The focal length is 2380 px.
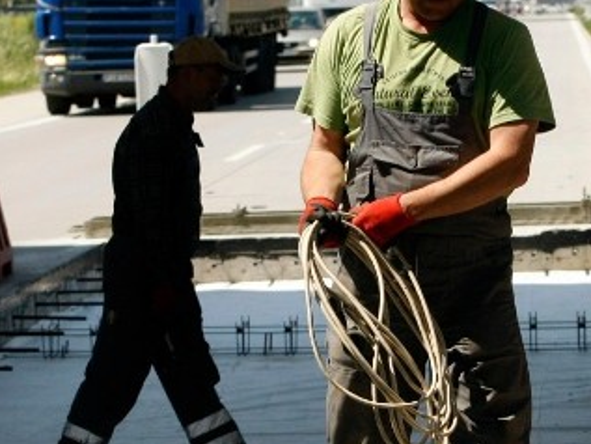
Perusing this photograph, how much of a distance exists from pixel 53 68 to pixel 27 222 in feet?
57.4

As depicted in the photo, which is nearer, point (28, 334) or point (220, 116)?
point (28, 334)

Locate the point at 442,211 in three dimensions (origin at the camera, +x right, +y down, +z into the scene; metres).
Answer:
(0.36, -0.03, 5.78)

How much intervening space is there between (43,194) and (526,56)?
17776mm

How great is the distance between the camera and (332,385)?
601cm

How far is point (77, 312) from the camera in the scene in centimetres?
1537

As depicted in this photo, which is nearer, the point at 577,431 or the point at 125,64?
the point at 577,431

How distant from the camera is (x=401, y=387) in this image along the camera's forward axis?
6106mm

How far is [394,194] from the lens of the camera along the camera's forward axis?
593 cm

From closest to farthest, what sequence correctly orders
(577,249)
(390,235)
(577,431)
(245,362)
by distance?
(390,235) < (577,431) < (245,362) < (577,249)

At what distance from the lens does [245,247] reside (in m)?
16.6

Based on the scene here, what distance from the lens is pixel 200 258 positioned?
54.7ft

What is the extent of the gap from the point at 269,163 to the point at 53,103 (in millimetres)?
13096

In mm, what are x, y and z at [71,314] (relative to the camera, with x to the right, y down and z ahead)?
(-1432, 591, 15282)

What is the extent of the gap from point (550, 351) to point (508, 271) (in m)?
7.32

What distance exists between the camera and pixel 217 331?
14.2 m

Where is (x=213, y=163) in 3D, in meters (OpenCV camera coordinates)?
(-0.94, -0.67, 27.26)

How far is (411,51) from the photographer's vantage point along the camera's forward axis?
5.93m

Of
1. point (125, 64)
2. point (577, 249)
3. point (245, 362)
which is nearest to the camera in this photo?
point (245, 362)

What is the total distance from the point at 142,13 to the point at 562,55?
3145 centimetres

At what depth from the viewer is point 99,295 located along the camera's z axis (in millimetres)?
16155

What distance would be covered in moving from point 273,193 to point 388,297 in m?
17.0

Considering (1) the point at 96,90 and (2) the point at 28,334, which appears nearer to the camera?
(2) the point at 28,334
